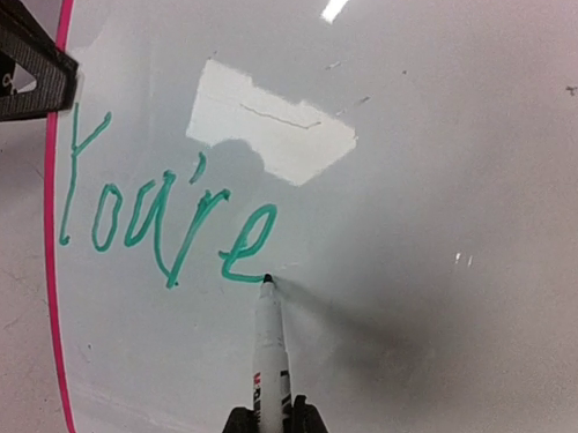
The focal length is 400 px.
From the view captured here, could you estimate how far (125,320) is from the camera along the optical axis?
0.524ft

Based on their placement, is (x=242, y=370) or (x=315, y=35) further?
(x=242, y=370)

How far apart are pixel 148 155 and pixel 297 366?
3.79 inches

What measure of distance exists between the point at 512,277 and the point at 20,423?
0.334m

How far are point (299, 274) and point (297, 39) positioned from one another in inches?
3.00

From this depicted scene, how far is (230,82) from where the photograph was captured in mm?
121

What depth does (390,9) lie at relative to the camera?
0.104 metres

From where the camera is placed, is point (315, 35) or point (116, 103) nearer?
point (315, 35)

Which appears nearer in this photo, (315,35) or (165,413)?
(315,35)

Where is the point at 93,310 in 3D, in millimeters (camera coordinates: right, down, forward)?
(-89, 43, 163)

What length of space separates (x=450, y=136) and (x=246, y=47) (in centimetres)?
6.8

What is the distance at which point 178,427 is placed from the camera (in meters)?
0.173

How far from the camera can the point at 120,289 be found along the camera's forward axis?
155mm

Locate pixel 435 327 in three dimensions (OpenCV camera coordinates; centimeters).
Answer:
(5.1, 3.8, 12.8)

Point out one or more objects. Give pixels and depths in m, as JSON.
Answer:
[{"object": "board", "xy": [465, 177], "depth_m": 0.112}, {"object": "white marker", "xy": [271, 350], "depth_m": 0.109}]

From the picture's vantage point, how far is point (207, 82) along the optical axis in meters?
0.123

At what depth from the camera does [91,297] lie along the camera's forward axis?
0.529ft

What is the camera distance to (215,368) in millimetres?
155
